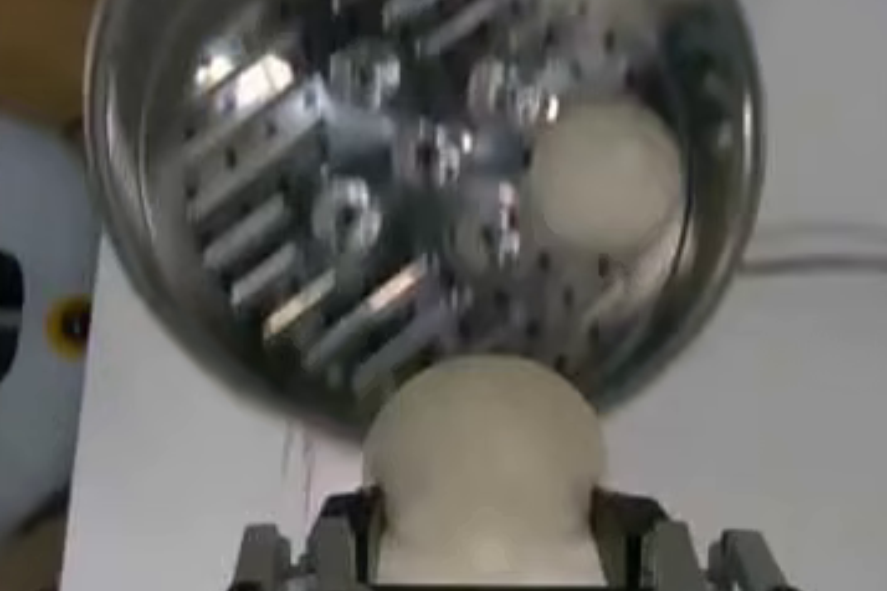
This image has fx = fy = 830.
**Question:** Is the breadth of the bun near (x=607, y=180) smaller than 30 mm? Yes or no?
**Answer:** No

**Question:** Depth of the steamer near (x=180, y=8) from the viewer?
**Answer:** ~406 mm

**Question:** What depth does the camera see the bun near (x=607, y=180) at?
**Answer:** ~392 mm

